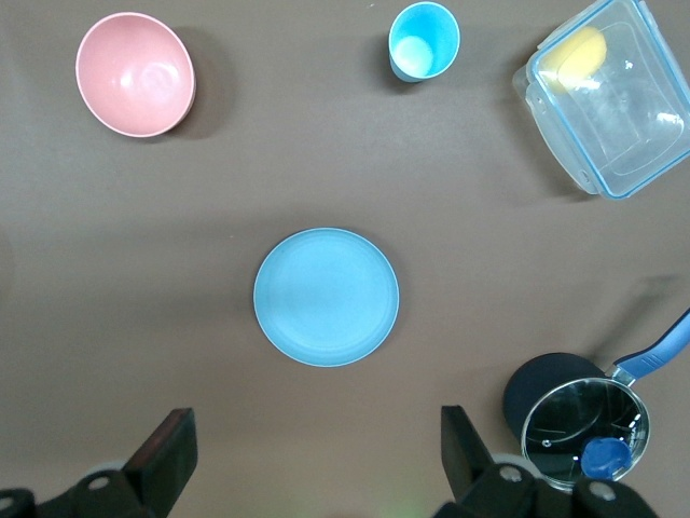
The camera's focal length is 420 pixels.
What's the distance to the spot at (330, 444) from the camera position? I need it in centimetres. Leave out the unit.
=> 65.0
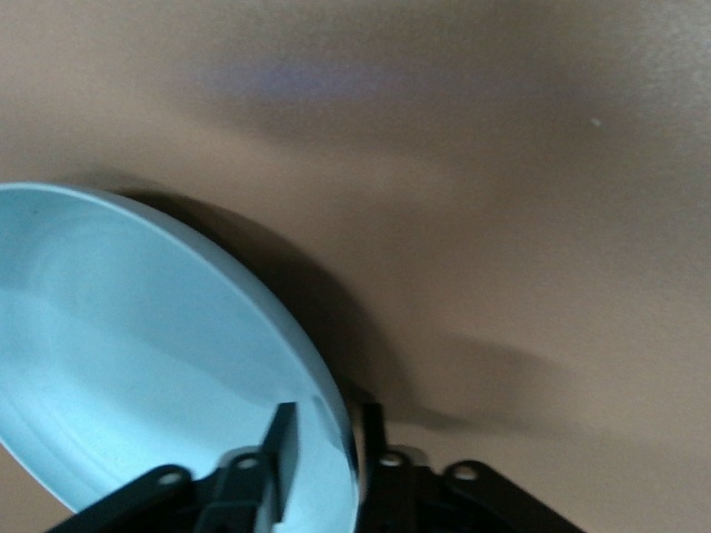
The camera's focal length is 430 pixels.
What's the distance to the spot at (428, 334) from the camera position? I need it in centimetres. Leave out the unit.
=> 13.9
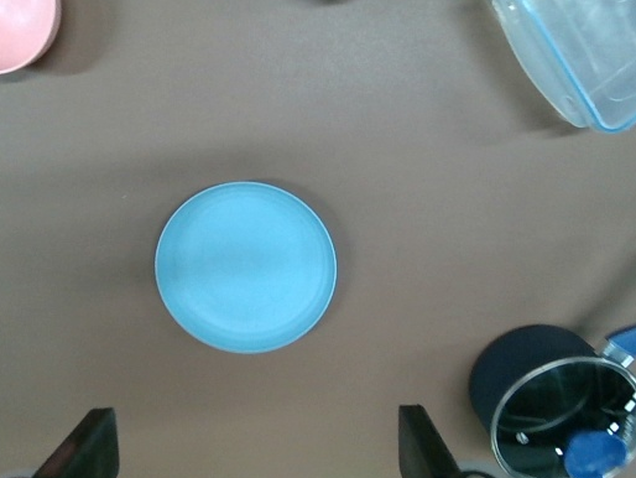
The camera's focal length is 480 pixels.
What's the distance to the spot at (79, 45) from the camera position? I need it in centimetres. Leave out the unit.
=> 47.1
